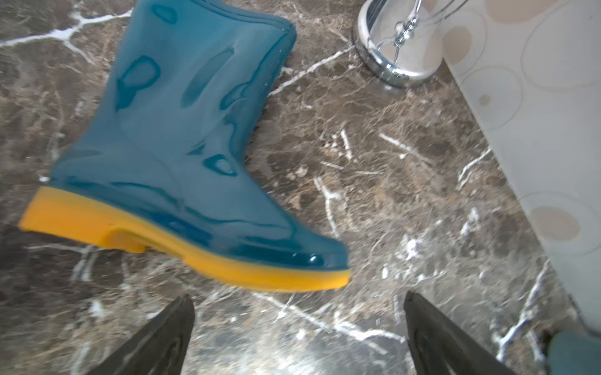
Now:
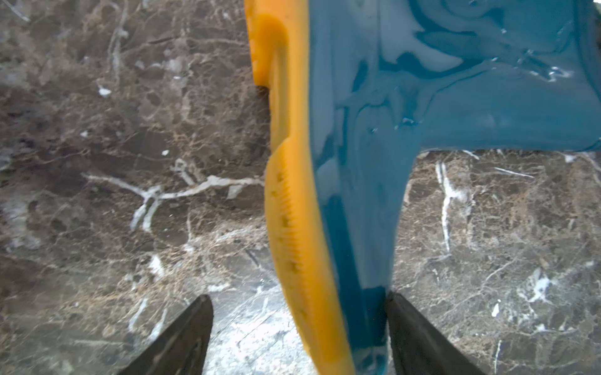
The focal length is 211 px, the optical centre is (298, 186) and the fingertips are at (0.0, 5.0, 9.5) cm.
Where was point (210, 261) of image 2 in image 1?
[146, 292]
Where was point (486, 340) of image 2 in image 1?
[384, 298]
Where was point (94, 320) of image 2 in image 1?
out of view
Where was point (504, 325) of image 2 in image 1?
[393, 283]
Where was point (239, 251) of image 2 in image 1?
[170, 278]
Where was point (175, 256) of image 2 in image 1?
[113, 296]
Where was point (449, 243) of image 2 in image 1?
[337, 231]
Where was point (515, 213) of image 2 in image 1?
[377, 199]
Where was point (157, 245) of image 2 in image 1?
[97, 290]
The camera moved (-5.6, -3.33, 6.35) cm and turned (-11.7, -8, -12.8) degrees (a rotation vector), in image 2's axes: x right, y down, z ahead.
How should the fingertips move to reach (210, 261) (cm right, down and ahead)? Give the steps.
Same point in image 1: (146, 292)
Lens distortion: small
With the camera's turn undone = (146, 292) rotated by (11.7, 8, 12.8) degrees = (182, 209)
Parallax in y = 209 − 261 = -52 px
Pixels from centre = 209 − 186 = 23 px
Depth = (focal length × move down − pixels from centre × move ahead) / parallax = (211 × (-3.33) − 23 × 6.35) / (-52) = (-702.63 − 146.05) / (-52) = -848.68 / (-52) = 16.3 cm
Right of the camera ≈ -6.8 cm
Down from the camera ≈ 5.4 cm
From the fingertips = (right, down, depth) − fingertips = (-6.8, 5.4, 16.3) − (0.0, 5.0, 9.5) = (-6.8, 0.4, 6.8) cm
Would the fingertips close on that exact spot? no
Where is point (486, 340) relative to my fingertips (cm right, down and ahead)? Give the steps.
Same point in image 1: (384, 298)
Lens distortion: small
With the camera's turn undone = (384, 298) rotated by (11.7, 8, 12.8) degrees = (388, 271)
Parallax in x = 388 − 486 = -98 px
Pixels from centre = 388 − 298 = 90 px
Depth = (focal length × move right − pixels from centre × move ahead) / parallax = (211 × (-5.6) − 90 × 6.35) / (-98) = (-1181.6 − 571.5) / (-98) = -1753.1 / (-98) = 17.9 cm
Right of the camera ≈ 16.1 cm
Down from the camera ≈ 12.3 cm
From the fingertips = (right, down, depth) − fingertips = (16.1, 12.3, 17.9) − (0.0, 5.0, 9.5) = (16.1, 7.3, 8.4) cm
Would the fingertips close on that exact spot? no
